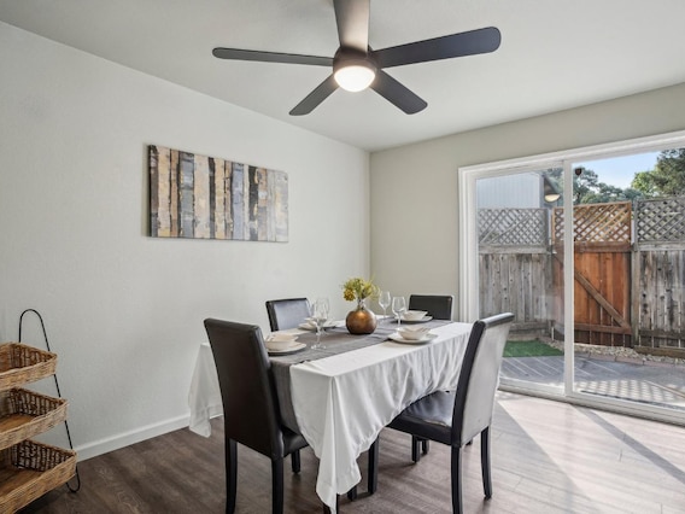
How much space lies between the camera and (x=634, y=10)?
2.18 m

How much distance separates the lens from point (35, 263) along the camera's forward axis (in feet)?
7.97

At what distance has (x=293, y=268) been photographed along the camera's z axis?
4.01 m

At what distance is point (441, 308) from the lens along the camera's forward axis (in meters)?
3.24

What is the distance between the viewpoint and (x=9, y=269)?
234 cm

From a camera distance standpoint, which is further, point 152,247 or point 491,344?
point 152,247

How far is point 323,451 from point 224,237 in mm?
2156

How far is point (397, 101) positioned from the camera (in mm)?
2426

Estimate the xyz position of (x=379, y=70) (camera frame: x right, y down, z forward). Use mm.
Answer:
(189, -952, 2122)

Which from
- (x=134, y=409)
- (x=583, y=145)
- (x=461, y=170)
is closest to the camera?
(x=134, y=409)

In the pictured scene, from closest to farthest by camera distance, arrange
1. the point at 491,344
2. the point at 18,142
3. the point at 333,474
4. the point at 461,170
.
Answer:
the point at 333,474 → the point at 491,344 → the point at 18,142 → the point at 461,170

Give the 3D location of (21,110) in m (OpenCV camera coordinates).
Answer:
(-1.84, -0.84, 2.39)

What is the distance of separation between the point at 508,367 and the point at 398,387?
2472 mm

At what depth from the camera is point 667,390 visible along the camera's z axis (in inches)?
127

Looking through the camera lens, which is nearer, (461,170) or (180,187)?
(180,187)

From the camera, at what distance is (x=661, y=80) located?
3.00 meters

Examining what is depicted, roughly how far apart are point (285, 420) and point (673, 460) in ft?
7.97

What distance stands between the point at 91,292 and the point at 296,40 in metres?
2.02

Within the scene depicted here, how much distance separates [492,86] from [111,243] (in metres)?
2.92

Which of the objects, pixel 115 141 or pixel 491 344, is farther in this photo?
pixel 115 141

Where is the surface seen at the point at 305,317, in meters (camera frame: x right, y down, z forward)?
(-0.27, 0.45, 3.10)

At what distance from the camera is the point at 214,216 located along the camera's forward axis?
330 centimetres

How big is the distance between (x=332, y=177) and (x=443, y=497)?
3.21 m
